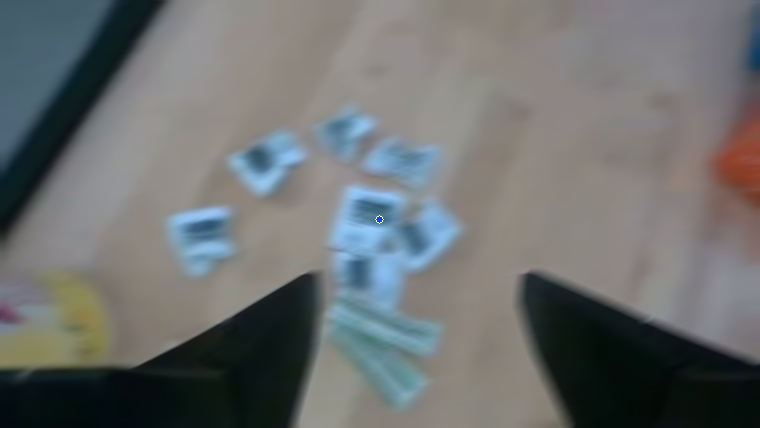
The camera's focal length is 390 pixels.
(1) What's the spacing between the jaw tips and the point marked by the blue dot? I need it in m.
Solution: 0.215m.
